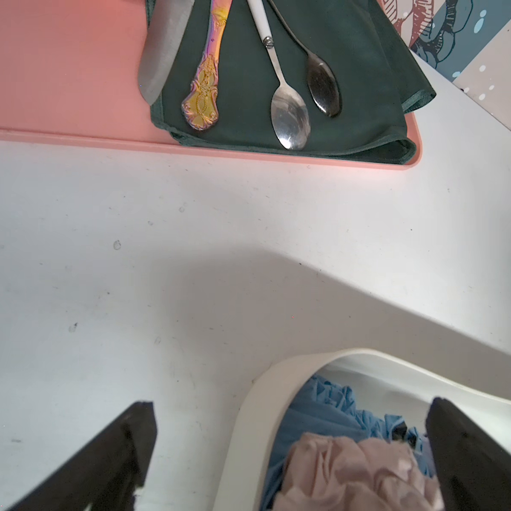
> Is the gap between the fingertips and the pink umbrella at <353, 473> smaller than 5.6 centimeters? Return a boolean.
true
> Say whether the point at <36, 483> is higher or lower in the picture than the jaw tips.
lower
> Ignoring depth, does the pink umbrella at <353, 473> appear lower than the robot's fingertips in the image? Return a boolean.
true
